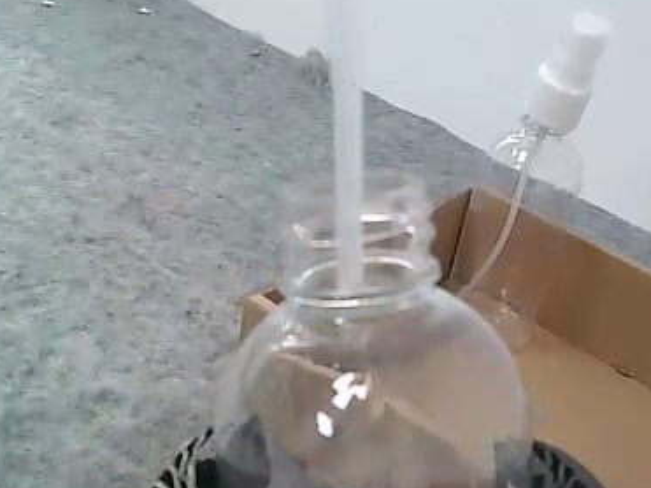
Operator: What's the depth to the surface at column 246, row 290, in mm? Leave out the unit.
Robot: 363
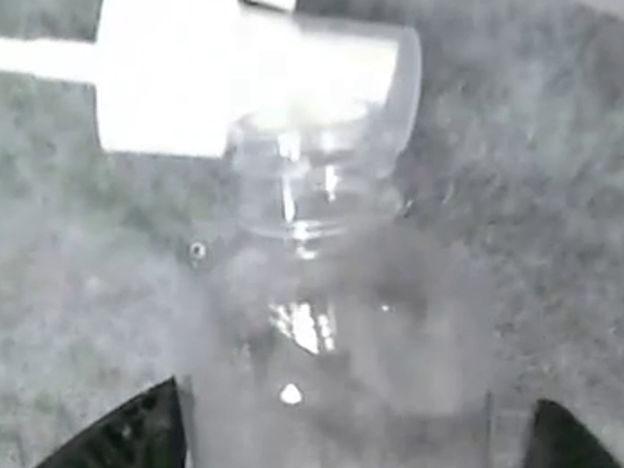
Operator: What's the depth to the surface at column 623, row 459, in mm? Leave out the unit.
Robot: 149
